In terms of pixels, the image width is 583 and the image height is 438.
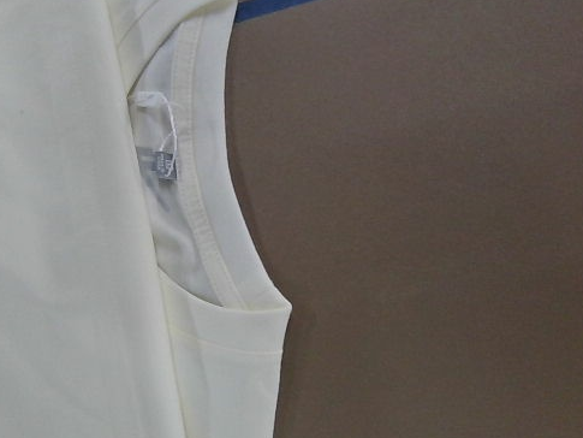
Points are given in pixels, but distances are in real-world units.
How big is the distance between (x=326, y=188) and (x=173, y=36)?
11.5 cm

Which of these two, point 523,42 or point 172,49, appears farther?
point 172,49

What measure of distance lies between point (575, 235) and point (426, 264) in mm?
67

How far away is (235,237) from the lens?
28.4cm

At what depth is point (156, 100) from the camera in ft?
0.960

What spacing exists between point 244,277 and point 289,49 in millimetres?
118

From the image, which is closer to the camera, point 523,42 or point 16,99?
point 523,42

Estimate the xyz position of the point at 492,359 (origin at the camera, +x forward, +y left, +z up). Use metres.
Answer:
(0.265, -0.094, -0.066)

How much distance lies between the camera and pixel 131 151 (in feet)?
0.959

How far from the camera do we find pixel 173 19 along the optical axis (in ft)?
0.965

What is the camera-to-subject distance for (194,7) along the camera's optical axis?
11.51 inches

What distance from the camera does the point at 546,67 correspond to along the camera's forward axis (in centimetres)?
27.0

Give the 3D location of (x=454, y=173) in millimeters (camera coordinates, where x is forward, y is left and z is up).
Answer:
(273, -78, 22)

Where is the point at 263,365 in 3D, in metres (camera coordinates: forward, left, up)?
(0.276, 0.014, -0.073)

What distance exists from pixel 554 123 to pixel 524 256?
64mm

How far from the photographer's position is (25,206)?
11.77 inches

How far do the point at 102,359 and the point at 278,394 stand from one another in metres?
0.095

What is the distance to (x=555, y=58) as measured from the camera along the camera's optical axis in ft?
0.886

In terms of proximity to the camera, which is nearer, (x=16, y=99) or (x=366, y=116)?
(x=366, y=116)

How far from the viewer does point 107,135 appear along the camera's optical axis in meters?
0.293

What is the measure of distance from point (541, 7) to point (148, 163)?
20.7cm
